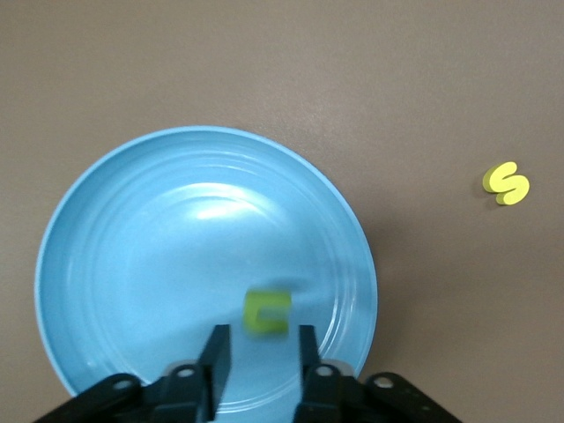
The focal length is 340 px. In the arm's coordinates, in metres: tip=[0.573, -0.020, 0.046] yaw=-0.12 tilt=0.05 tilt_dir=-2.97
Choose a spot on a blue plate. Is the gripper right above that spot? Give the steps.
Blue plate: at (159, 229)
Spot straight below the gripper: (270, 312)
Error right in the image ≈ -0.068 m
Error up in the image ≈ 0.049 m
Image right, in the arm's axes = (cos(yaw), sin(yaw)) = (cos(-0.12), sin(-0.12)) = (0.993, -0.120)
Image up, in the arm's axes = (-sin(yaw), cos(yaw)) = (0.120, 0.993)
Move = error right × image right + error up × image up = -0.068 × (0.993, -0.120) + 0.049 × (0.120, 0.993) = (-0.062, 0.057) m
Target = tip + move = (0.573, -0.020) + (-0.062, 0.057) = (0.511, 0.037) m
Length of the move = √((-0.062)² + 0.057²) = 0.084 m
Lined up (within 0.02 m)? 0.084 ≥ 0.02, so no
